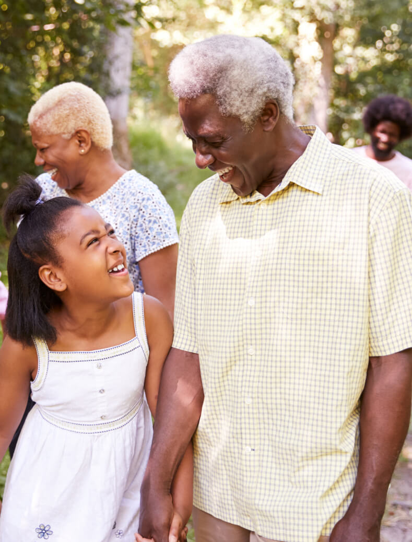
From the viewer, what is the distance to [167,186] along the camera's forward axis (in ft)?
42.5

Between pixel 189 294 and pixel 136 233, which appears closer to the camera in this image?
pixel 189 294

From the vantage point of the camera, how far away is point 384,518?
369 centimetres

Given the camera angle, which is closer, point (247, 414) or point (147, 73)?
point (247, 414)

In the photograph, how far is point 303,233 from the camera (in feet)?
5.88

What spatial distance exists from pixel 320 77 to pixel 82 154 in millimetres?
13337

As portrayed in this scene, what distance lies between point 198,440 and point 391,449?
0.62 metres

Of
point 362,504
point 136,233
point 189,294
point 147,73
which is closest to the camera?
point 362,504

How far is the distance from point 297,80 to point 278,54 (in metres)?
14.3

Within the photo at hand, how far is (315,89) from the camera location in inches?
599

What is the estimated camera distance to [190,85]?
1791 mm

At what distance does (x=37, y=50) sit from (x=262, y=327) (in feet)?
26.1

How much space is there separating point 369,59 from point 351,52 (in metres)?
0.49

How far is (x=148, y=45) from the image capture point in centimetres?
2262

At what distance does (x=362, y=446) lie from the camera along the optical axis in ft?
5.67

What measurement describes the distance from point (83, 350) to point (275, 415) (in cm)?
73

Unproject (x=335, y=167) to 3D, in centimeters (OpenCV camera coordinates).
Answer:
(37, -30, 181)

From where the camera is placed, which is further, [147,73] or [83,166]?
[147,73]

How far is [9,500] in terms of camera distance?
2.13m

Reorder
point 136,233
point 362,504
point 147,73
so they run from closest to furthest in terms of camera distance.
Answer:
point 362,504 → point 136,233 → point 147,73

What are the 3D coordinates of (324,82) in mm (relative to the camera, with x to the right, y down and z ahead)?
(2811, -4476, 14961)

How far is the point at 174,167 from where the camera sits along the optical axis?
14.6m

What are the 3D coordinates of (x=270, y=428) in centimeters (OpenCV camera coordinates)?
(19, 46, 182)
